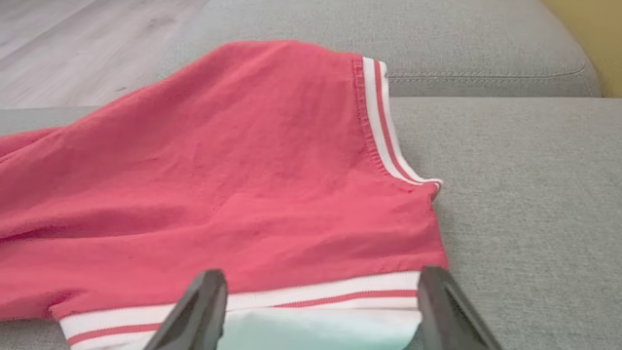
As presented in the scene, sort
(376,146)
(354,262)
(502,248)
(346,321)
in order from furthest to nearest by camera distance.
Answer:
(376,146), (502,248), (354,262), (346,321)

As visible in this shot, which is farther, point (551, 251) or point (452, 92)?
point (452, 92)

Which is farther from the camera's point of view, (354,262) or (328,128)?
(328,128)

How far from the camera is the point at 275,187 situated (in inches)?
10.76

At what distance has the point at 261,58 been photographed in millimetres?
316

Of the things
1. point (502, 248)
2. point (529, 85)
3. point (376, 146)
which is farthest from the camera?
point (529, 85)

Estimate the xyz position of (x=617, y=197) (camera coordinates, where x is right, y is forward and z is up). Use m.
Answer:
(0.175, 0.271, -0.013)

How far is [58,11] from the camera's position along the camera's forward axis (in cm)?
229.1

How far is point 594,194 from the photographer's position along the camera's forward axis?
0.899 ft

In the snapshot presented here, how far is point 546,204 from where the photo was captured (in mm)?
266

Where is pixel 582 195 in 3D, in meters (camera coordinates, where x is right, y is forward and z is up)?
(0.155, 0.272, -0.012)

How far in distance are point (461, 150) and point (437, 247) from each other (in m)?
0.125

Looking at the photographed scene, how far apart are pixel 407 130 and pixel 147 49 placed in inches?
62.76

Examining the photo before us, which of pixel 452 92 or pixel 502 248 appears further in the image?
pixel 452 92

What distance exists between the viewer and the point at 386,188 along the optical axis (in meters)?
0.259

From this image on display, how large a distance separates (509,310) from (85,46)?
1.935 m

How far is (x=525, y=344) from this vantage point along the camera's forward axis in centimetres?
18.8

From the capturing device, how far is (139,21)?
2.055 meters

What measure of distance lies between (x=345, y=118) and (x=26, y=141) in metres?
0.201

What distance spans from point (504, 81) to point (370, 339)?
45.2cm

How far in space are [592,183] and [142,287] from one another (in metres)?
0.257

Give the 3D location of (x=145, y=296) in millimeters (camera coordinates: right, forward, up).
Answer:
(-71, 201, -52)

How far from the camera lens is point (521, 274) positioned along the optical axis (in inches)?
8.65
